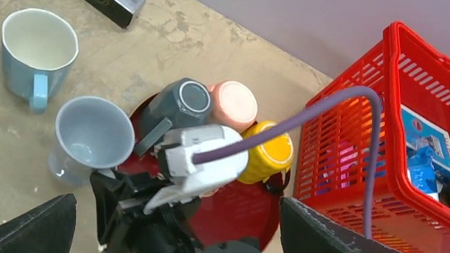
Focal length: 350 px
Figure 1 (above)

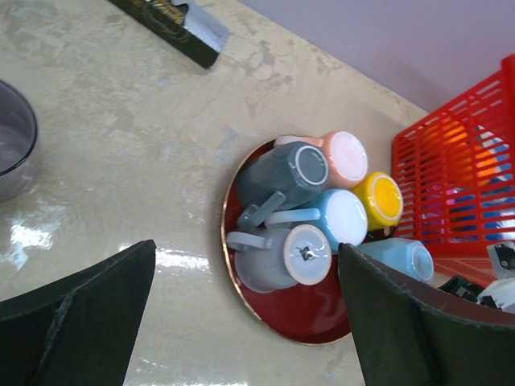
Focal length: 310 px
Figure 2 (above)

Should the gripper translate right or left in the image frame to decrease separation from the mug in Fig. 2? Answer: Right.
